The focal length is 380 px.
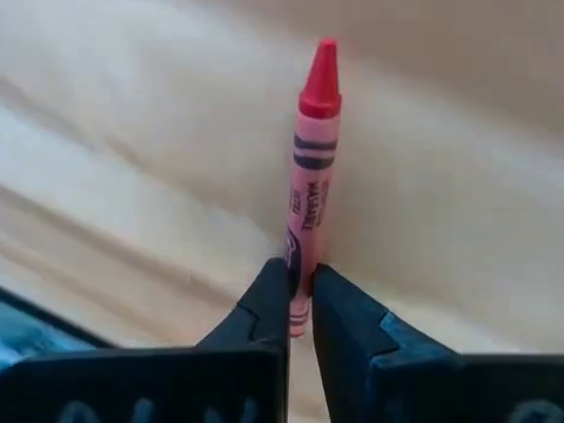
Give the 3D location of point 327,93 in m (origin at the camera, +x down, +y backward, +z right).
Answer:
(-0.022, -0.070, 0.008)

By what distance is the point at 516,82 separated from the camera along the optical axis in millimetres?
63

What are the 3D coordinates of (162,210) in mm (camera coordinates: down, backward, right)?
(0, -110, -35)

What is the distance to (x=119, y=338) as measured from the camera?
18.0 centimetres

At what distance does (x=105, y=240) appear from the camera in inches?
5.10

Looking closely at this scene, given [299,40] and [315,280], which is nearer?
[299,40]

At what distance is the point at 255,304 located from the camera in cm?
7.6

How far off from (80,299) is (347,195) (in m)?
0.136

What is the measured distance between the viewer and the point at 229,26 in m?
0.071

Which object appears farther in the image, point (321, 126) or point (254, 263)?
point (254, 263)

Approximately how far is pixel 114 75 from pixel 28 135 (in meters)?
0.042

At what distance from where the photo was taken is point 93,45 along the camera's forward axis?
82 millimetres

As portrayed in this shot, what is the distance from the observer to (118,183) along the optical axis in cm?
10.9

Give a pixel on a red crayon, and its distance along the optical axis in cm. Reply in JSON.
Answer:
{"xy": [313, 154], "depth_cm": 7.2}

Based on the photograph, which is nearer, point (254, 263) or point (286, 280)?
point (286, 280)

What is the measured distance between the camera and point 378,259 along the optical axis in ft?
0.315

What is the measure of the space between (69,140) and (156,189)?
0.091ft
